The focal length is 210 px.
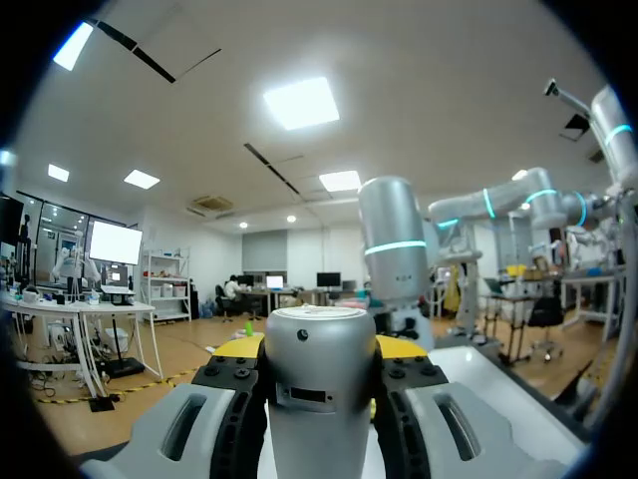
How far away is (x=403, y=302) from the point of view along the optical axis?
28.6 cm

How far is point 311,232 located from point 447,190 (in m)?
3.343

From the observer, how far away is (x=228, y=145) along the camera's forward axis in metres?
2.244

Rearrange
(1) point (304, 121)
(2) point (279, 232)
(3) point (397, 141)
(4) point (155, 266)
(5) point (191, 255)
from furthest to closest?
(2) point (279, 232), (5) point (191, 255), (4) point (155, 266), (3) point (397, 141), (1) point (304, 121)

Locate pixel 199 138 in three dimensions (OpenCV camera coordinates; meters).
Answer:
(-1.499, -1.313, 1.986)

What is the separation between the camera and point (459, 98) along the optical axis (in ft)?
4.619

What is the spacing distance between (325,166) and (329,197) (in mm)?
1152

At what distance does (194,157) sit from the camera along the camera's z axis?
92.06 inches

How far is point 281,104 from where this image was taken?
1601 millimetres

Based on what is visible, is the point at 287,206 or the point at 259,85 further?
the point at 287,206

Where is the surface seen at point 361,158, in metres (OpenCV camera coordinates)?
(0.524, -1.243, 2.752)

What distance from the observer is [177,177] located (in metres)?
2.734

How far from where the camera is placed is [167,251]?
3.893 m

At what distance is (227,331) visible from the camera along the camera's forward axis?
11.445 feet

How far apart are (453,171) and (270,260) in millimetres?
4653

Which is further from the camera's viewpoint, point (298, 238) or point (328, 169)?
point (298, 238)

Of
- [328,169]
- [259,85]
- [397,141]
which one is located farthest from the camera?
[328,169]

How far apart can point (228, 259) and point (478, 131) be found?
627.0 cm

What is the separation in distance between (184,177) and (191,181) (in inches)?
6.96

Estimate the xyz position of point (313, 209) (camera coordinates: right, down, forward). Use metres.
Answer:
(-0.223, -0.806, 4.464)

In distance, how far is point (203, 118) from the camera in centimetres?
168.3

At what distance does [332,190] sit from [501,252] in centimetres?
437.5

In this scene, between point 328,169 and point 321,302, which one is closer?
point 328,169
